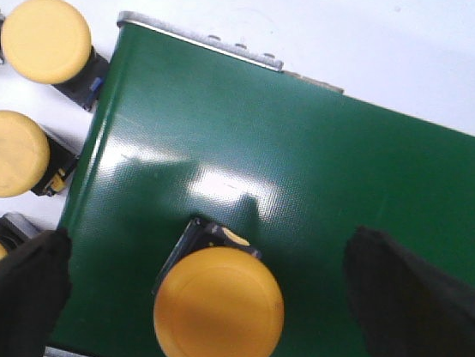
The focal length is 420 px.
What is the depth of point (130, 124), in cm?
19.6
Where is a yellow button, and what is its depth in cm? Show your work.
Position in the image: (219, 313)
Edges: (153, 314), (283, 314)
Size in the image = 283 - 153 = 130 px
Actual size ≈ 4.3 cm
Depth = focal length × actual size / size in the image = 420 × 4.3 / 130 = 13.9 cm
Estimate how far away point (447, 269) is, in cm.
20.8
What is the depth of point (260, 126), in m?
0.20
